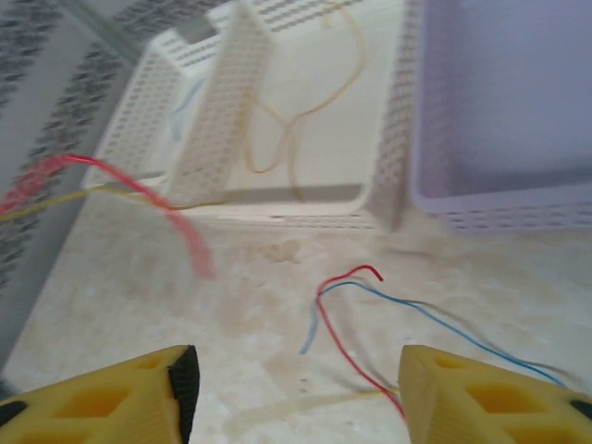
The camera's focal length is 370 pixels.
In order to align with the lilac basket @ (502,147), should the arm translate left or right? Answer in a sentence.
With respect to the fingers, the lilac basket is located on the right.

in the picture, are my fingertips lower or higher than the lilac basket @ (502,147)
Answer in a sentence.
In the picture, the fingertips appear lower than the lilac basket @ (502,147).

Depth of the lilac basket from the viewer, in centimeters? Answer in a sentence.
Along the camera's viewing axis, the lilac basket is 30.4 centimeters out.

